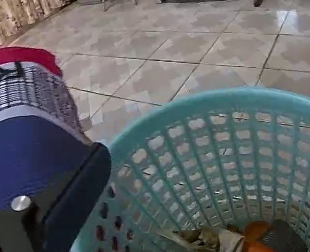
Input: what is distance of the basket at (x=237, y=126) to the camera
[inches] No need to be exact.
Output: It's about 12 inches away.
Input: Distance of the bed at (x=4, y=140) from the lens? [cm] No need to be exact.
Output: Roughly 32 centimeters.
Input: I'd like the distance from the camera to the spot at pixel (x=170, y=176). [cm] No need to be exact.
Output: Roughly 33 centimeters.
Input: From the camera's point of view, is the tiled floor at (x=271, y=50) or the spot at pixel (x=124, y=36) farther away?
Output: It would be the spot at pixel (x=124, y=36).
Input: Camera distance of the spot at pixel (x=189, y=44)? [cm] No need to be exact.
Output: Somewhere near 143 centimeters.
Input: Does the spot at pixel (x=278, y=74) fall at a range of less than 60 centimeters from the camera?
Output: No.
